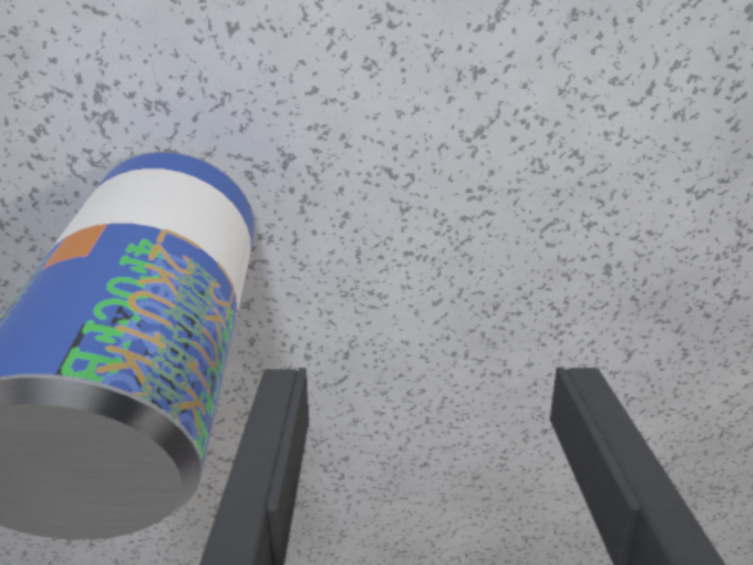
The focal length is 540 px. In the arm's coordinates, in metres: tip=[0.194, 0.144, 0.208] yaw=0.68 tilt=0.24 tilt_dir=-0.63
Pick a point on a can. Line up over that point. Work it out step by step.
Can: pixel (103, 362)
Where the gripper would land: (381, 123)
Offset right in the picture ≈ -0.074 m
Offset up in the picture ≈ -0.010 m
Picture right, in the arm's axes = (cos(yaw), sin(yaw)) = (cos(0.68), sin(0.68)) = (0.778, 0.629)
Picture up, in the arm's axes = (-sin(yaw), cos(yaw)) = (-0.629, 0.778)
Move = offset right × picture right + offset up × picture up = -0.074 × (0.778, 0.629) + (-0.010) × (-0.629, 0.778) = (-0.051, -0.054) m
New position = tip + move = (0.194, 0.144) + (-0.051, -0.054) = (0.143, 0.090) m
Length of the move = √((-0.051)² + (-0.054)²) = 0.074 m
Lined up to begin with (within 0.02 m)? 0.074 ≥ 0.02, so no
